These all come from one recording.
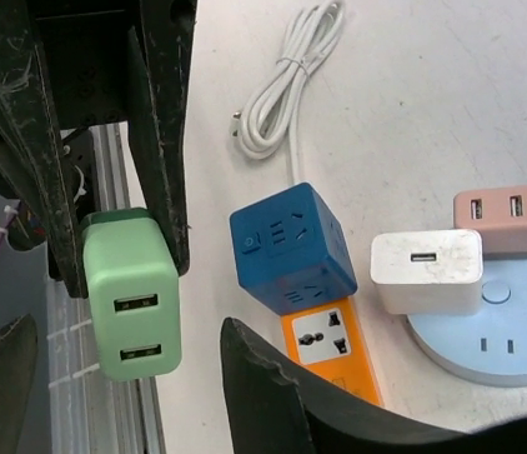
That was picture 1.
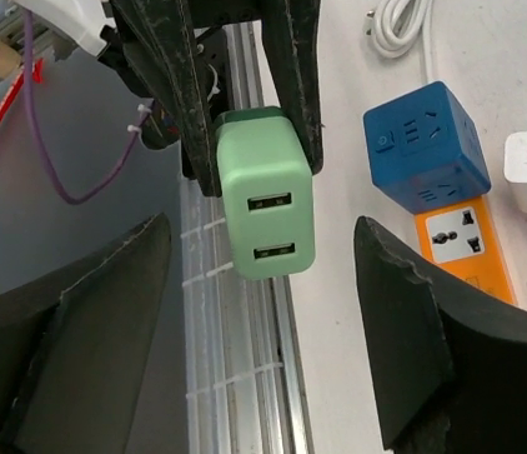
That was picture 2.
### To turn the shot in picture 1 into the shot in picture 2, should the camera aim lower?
yes

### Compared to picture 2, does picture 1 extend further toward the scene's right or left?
right

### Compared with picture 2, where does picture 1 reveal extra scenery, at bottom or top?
top

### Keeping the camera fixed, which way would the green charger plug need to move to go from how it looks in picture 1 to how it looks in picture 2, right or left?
right

